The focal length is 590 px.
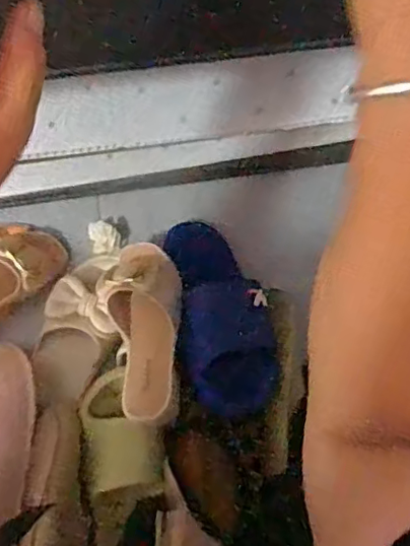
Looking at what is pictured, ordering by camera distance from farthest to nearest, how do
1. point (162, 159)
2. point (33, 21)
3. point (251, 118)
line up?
point (162, 159) > point (251, 118) > point (33, 21)

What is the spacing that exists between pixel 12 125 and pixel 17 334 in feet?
1.840

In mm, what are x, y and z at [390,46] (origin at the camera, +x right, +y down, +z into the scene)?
(72, -88, 220)

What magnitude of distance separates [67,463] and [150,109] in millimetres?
420

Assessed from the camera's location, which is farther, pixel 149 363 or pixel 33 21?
pixel 149 363

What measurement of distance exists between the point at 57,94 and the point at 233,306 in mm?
319

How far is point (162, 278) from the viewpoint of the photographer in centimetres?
69.6

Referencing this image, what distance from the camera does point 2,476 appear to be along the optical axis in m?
0.676

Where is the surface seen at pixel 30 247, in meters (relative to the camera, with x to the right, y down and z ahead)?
(-0.225, -0.034, 0.770)

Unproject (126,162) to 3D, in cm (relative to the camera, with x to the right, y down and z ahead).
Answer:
(-10.5, -14.7, 78.0)

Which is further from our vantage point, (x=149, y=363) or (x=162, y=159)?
(x=162, y=159)

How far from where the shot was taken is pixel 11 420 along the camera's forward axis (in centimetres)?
69.8

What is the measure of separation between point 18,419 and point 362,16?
616 millimetres

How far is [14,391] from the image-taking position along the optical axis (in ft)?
2.350

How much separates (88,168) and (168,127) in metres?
0.195

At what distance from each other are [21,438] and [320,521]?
479 mm

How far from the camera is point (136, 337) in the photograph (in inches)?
27.39

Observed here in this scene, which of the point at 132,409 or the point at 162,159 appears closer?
the point at 132,409

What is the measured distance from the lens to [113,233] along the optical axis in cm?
80.6

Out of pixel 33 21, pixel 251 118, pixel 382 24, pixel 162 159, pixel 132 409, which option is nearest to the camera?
pixel 382 24

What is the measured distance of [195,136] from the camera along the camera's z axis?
618mm

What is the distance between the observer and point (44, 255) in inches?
31.00

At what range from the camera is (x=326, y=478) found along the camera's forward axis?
308 millimetres
